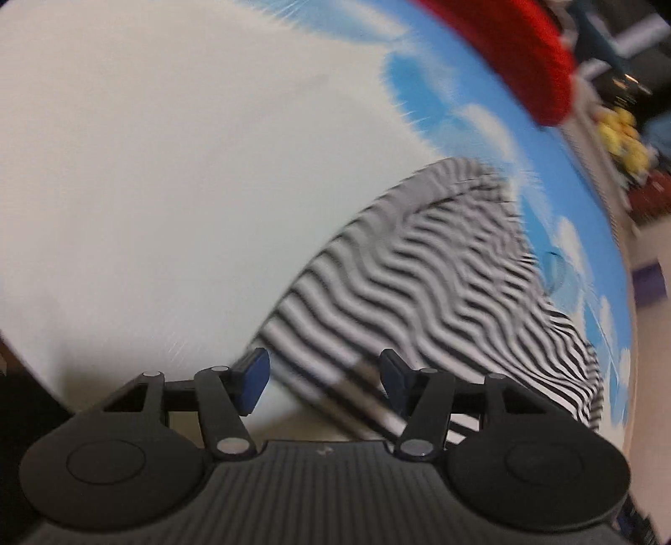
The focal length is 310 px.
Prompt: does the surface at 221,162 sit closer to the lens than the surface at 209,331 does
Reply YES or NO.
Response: NO.

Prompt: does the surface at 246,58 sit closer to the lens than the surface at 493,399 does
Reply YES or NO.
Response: NO.

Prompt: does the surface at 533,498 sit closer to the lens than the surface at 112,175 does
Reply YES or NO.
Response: YES.

